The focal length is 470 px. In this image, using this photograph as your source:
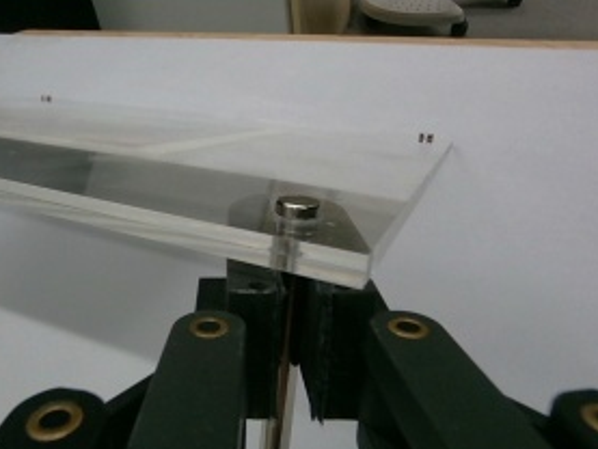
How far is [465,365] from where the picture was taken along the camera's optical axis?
0.214 feet

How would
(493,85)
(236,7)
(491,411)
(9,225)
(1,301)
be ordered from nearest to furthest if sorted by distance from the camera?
1. (491,411)
2. (1,301)
3. (9,225)
4. (493,85)
5. (236,7)

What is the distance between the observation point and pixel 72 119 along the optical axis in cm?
35.4

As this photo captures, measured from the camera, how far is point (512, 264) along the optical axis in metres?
0.22

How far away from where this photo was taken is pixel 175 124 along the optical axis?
13.23 inches

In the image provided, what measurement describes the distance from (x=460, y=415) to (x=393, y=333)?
0.057ft

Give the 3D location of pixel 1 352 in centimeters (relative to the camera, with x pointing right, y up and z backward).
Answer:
(-13.8, -6.0, -20.1)

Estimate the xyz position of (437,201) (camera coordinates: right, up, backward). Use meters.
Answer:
(0.070, 0.012, -0.254)

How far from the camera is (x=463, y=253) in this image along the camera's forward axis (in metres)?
0.23

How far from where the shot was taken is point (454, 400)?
5.8 cm

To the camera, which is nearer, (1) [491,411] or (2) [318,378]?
(1) [491,411]

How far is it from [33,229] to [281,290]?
0.24m

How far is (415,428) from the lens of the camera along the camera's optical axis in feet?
0.19

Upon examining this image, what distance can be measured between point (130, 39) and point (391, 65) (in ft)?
0.92

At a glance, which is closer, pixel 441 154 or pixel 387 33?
pixel 441 154

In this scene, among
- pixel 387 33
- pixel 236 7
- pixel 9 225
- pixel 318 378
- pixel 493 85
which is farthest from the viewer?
pixel 387 33

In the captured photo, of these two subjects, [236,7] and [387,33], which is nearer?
[236,7]

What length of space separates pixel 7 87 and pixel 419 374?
0.49 metres

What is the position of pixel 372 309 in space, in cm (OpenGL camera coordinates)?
(1.2, -1.4, -8.0)

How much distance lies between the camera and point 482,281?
0.21 meters

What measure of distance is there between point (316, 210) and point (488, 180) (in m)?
0.20

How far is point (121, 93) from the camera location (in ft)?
1.25

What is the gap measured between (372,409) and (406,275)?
0.15 m
